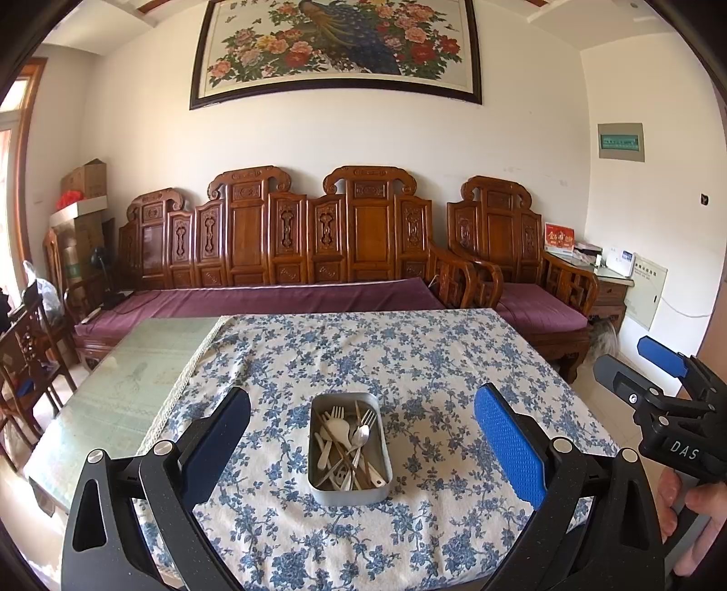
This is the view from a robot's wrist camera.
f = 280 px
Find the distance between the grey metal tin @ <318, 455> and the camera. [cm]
Around 41.9cm.
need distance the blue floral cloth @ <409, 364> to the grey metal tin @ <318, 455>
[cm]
Around 34.4cm.
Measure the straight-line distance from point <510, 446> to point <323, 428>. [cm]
Around 44.4cm.
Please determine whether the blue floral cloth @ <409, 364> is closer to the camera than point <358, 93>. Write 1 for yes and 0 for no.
1
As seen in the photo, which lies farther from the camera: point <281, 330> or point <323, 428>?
Point <281, 330>.
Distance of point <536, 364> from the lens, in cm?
Around 66.3cm.
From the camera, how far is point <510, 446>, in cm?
Around 8.0cm.
